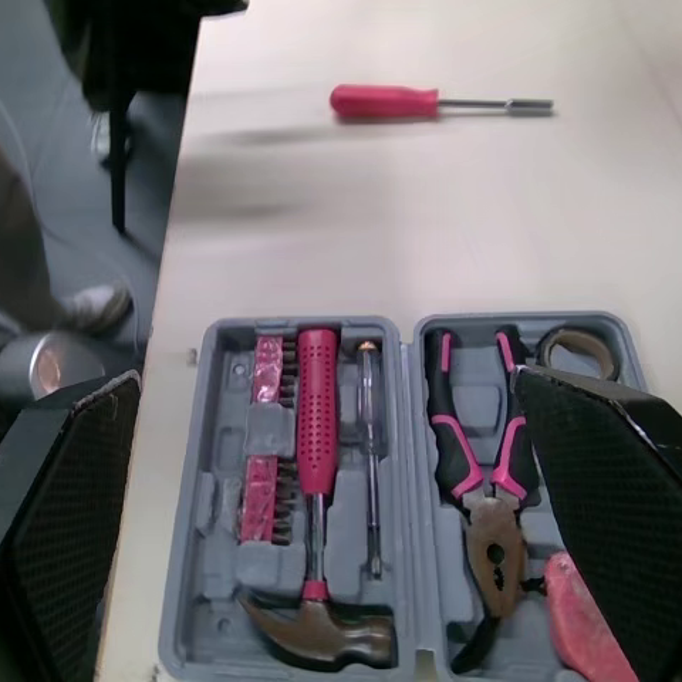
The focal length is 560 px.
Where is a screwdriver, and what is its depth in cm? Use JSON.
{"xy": [360, 103], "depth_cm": 44.6}
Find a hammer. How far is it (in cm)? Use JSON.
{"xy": [323, 640], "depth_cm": 25.5}
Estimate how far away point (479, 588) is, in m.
0.259
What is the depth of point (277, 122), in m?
0.471
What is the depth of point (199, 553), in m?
0.290
